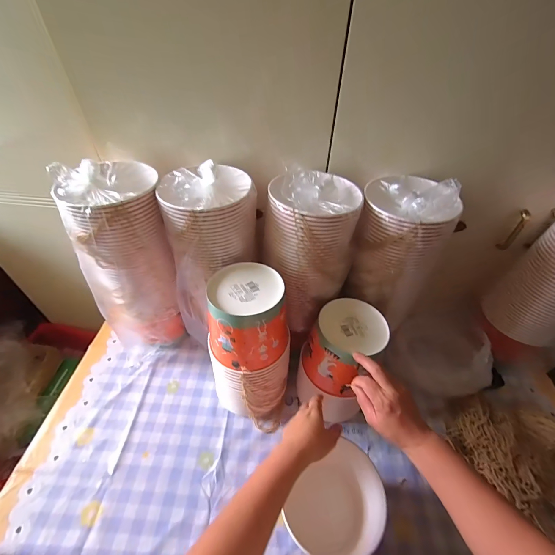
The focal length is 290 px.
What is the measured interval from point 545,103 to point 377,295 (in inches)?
23.11

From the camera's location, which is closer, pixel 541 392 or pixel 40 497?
pixel 40 497

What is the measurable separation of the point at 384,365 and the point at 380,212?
0.419 m

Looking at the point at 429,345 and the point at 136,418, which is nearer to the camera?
the point at 136,418

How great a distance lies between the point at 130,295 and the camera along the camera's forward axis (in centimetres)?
57.8

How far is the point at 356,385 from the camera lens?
18.39 inches

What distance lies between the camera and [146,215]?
0.504 m

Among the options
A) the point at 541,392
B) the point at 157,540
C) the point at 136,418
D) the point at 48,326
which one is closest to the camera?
the point at 157,540

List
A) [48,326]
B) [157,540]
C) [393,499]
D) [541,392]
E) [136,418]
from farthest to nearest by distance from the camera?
[48,326]
[541,392]
[136,418]
[393,499]
[157,540]

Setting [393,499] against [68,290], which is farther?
[68,290]

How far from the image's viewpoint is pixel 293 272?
55.2 centimetres

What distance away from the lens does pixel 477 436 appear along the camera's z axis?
1.987ft

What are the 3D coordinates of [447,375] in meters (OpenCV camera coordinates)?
(0.389, 0.223, 0.654)

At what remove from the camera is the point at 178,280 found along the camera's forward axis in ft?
1.958

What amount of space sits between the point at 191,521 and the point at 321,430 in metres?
0.310

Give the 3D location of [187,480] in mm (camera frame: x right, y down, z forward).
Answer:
(-175, 395, 557)

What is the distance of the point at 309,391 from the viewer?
0.682 meters

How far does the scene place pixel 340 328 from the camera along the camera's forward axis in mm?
538

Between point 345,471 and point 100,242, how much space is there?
0.635 m

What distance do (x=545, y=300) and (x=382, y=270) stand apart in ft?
1.446

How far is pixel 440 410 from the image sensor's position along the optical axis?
66.9 cm

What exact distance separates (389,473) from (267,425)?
26.9 cm

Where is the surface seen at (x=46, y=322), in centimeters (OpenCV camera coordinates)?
(-85.6, 16.7, 106.1)
